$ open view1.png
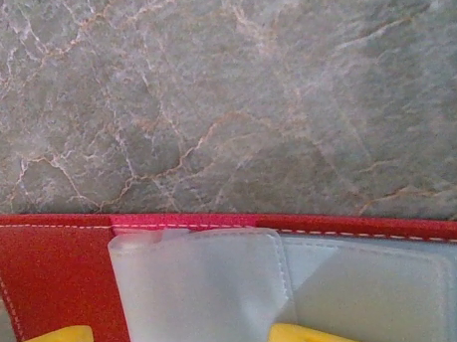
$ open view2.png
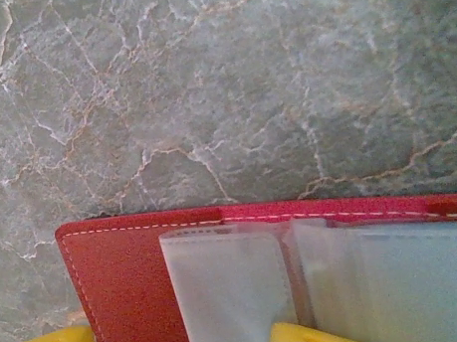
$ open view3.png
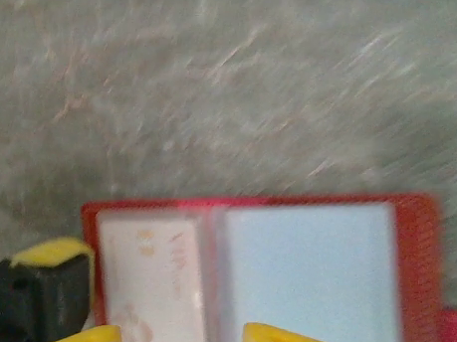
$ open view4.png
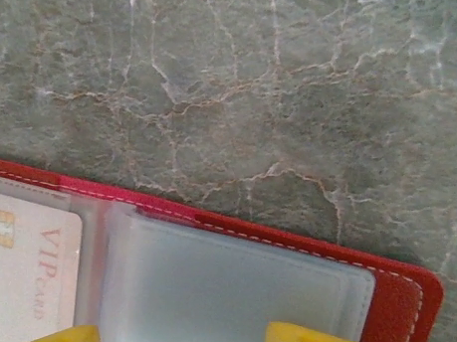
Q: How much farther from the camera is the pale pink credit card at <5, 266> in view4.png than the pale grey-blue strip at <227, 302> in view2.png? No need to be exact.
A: 3 cm.
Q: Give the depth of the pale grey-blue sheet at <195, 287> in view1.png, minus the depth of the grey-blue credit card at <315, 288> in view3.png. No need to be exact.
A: -5 cm.
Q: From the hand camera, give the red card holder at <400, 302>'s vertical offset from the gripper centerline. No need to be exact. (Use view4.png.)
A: Up 1 cm.
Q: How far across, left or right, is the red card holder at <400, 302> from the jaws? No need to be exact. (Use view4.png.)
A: Right 5 cm.
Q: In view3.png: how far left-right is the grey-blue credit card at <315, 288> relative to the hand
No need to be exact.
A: Right 5 cm.
